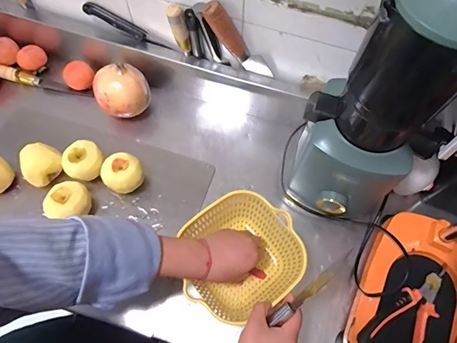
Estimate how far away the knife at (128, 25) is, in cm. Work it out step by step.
Edge pixels: (82, 4), (176, 51)
Actual size parallel to the image plane ≈ 18.4 cm
Size in pixels = √((176 − 82)² + (51 − 4)²) = 105 px
Focal length ≈ 350 px
Distance = focal length × actual size / size in pixels = 350 × 18.4 / 105 = 61.3 cm
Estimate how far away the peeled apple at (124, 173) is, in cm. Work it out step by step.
Edge pixels: (99, 174), (144, 174)
Actual size parallel to the image plane ≈ 7.5 cm
Size in pixels = 144 − 99 = 45 px
Distance = focal length × actual size / size in pixels = 350 × 7.5 / 45 = 58.3 cm
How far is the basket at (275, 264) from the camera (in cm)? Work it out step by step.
Edge pixels: (183, 292), (292, 219)
Actual size parallel to the image plane ≈ 20.3 cm
Size in pixels = √((292 − 183)² + (292 − 219)²) = 131 px
Distance = focal length × actual size / size in pixels = 350 × 20.3 / 131 = 54.2 cm
